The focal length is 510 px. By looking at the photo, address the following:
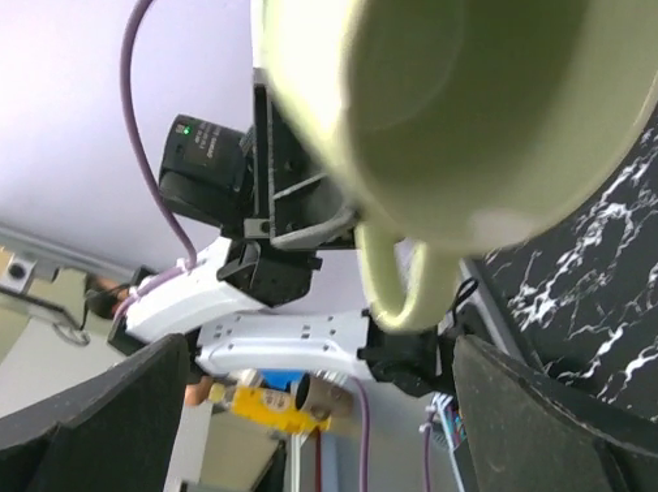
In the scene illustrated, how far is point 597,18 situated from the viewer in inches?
5.53

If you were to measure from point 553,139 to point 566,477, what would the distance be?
0.10 m

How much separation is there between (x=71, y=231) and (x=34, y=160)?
0.12 m

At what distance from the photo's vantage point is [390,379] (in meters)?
0.51

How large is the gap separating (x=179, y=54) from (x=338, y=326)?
40.3 cm

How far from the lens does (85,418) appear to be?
83 millimetres

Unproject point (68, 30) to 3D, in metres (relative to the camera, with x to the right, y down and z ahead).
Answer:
(-0.322, -0.266, 0.636)

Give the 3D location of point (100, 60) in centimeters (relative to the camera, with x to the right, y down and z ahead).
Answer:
(-29.0, -23.6, 65.6)

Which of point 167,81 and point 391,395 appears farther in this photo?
point 391,395

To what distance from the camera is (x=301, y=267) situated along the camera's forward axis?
0.37 meters

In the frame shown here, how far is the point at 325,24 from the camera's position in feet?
0.34

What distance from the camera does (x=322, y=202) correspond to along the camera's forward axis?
21.4cm

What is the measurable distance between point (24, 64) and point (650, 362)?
76.2 centimetres

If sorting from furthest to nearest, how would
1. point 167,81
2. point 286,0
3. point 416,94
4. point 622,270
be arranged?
point 167,81 > point 622,270 > point 416,94 > point 286,0

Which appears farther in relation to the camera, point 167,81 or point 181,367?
point 167,81

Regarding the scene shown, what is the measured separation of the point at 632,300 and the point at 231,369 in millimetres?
406

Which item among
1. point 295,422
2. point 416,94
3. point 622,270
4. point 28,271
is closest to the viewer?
point 416,94

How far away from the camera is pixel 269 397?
88.2 cm

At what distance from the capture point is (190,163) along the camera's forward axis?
320mm

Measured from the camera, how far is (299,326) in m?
0.55

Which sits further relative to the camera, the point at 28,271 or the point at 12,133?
the point at 28,271

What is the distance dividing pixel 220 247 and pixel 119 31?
371 millimetres

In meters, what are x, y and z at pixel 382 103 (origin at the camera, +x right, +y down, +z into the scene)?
(0.018, -0.048, 0.174)
